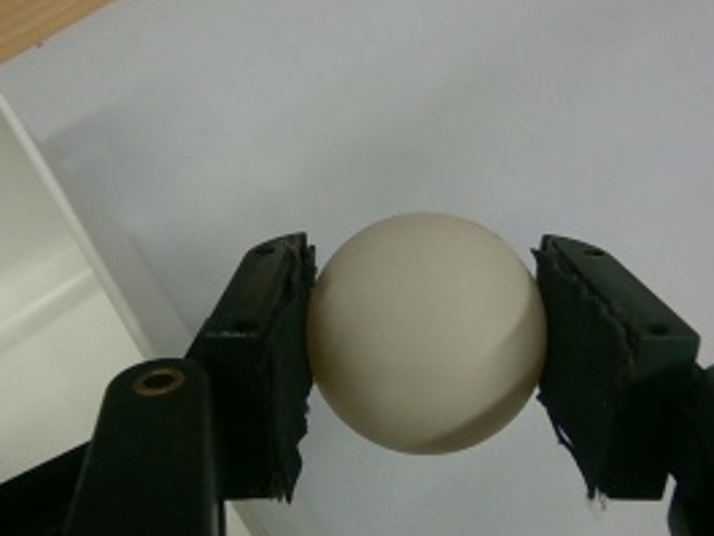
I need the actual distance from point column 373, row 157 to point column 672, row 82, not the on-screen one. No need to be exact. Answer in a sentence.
My estimate is 14 centimetres.
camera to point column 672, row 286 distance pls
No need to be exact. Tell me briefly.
23 centimetres, roughly.
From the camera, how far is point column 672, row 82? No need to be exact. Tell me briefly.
Roughly 26 centimetres.
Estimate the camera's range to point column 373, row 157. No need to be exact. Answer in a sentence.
Point column 373, row 157 sits about 25 centimetres away.
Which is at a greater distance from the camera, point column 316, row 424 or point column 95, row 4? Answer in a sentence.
Point column 95, row 4 is further away.
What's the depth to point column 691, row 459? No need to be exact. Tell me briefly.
About 7 centimetres.
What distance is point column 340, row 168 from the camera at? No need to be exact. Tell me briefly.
About 25 centimetres.
